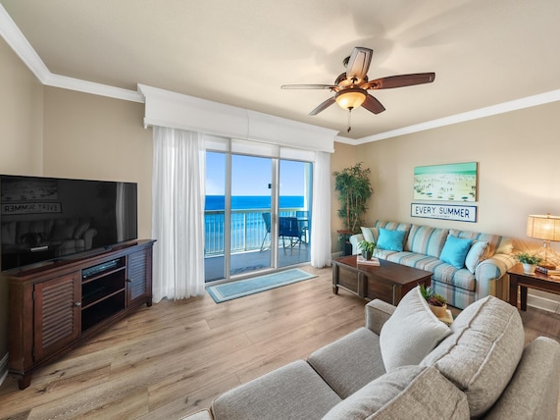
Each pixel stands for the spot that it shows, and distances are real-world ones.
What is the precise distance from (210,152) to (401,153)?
131 inches

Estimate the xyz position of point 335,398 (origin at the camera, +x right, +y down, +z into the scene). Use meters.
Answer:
(0.27, 0.89, 1.11)

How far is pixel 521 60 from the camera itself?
2037 mm

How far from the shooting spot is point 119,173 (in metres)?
2.98

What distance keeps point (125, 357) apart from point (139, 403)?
581 millimetres

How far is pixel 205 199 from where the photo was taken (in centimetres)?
346

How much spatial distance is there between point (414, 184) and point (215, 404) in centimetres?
418

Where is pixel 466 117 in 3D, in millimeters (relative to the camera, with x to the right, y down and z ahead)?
(2751, -1362, 3350)

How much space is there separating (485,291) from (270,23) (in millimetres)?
3399

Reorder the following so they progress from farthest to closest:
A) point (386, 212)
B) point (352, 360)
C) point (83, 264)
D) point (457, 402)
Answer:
point (386, 212), point (83, 264), point (352, 360), point (457, 402)

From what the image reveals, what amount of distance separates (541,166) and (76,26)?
194 inches

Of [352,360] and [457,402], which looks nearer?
[457,402]

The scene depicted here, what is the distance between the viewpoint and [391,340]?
3.88 ft

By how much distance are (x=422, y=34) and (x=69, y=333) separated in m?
3.72

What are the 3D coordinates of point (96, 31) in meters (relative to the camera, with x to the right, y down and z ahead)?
(-1.43, -1.40, 1.95)

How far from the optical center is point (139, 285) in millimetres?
2818

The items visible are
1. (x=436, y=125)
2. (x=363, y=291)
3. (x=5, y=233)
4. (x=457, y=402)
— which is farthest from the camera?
(x=436, y=125)

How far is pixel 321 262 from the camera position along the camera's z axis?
14.8ft

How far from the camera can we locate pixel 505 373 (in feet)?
2.39

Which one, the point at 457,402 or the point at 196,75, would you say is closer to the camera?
the point at 457,402

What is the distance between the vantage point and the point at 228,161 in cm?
364

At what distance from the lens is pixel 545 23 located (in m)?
1.60

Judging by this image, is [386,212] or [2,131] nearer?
[2,131]
